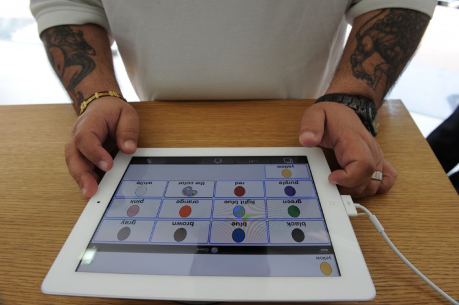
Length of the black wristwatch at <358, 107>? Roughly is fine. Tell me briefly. It comes to about 7 centimeters.
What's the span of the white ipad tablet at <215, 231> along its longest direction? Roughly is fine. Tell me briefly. I'd say 25 centimeters.
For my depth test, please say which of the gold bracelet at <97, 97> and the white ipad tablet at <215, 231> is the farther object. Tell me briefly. The gold bracelet, it's more distant.
